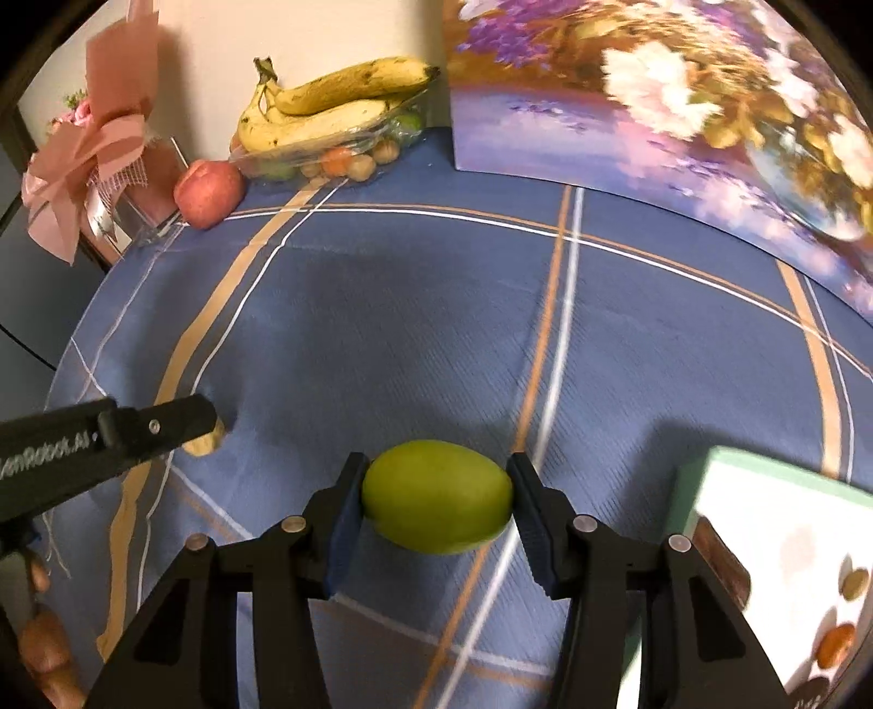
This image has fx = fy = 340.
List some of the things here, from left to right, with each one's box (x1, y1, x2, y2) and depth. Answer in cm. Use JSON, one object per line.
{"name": "red apple", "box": [174, 160, 245, 230], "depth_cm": 24.2}
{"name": "clear fruit bowl", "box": [229, 89, 427, 187], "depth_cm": 23.3}
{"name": "yellow banana", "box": [237, 84, 391, 152], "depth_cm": 22.1}
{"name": "orange tomato", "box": [320, 147, 354, 177], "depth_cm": 24.3}
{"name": "brown nut", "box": [347, 154, 376, 182], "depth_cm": 23.5}
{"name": "brown nut", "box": [372, 138, 400, 165], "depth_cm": 24.1}

